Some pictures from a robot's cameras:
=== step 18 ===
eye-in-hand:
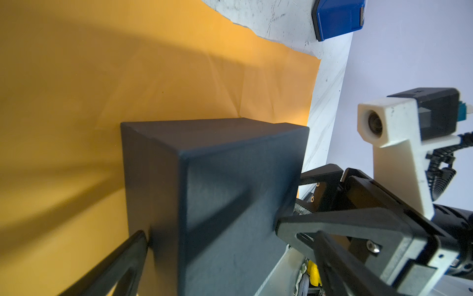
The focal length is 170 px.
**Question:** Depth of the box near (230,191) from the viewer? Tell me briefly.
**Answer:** Depth: 8.8 cm.

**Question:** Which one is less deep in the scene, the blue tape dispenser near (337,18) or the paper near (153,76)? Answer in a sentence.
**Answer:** The paper is nearer the lens.

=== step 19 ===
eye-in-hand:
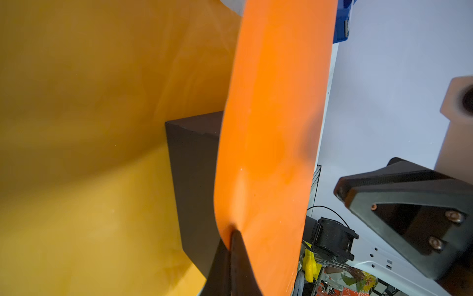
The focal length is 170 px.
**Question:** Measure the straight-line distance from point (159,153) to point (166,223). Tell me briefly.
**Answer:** 6.3 cm or so.

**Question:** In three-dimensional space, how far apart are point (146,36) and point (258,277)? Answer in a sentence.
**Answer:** The distance is about 18.2 cm.

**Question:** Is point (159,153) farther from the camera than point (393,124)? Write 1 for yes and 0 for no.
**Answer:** 0

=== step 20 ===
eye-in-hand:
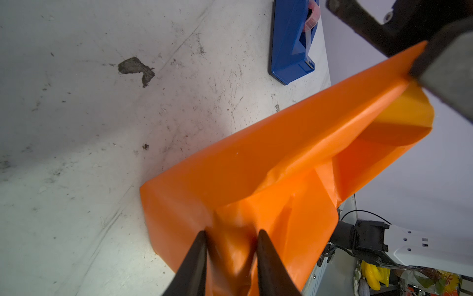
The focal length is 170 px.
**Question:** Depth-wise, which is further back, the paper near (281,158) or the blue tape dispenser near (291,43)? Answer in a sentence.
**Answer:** It would be the blue tape dispenser.

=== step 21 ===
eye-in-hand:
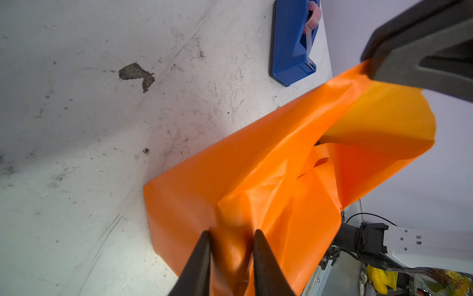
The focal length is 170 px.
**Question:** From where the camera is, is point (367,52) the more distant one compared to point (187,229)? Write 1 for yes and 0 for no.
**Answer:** 0

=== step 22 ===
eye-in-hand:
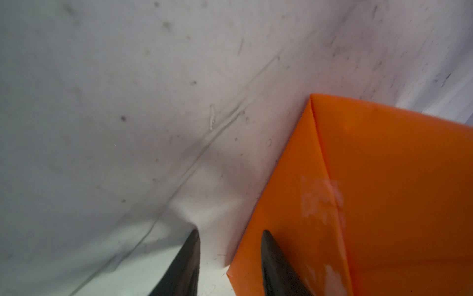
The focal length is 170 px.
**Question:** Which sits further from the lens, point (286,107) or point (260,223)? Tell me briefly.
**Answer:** point (260,223)

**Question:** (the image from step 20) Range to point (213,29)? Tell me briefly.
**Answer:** 23.4 cm, roughly.

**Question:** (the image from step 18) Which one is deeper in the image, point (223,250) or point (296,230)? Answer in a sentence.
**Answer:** Point (296,230) is further away.

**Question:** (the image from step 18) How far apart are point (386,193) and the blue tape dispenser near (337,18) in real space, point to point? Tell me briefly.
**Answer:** Around 25.1 cm.

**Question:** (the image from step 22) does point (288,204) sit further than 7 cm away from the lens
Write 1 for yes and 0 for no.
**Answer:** 1

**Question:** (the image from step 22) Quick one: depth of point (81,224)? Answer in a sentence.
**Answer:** Its depth is about 6.1 cm.

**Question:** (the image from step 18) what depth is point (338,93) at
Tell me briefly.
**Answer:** Roughly 53.7 cm.

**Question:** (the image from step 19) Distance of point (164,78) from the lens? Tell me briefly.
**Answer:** 12.0 cm from the camera.

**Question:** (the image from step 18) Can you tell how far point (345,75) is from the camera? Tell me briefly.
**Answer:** Somewhere near 55.8 cm.

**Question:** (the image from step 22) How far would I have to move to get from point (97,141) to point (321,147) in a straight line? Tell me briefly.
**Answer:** Somewhere around 9.0 cm.

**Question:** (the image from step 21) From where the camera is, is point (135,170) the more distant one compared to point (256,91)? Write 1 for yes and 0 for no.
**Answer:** 0

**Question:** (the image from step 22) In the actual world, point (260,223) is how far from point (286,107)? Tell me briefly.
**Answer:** Best guess: 7.1 cm.

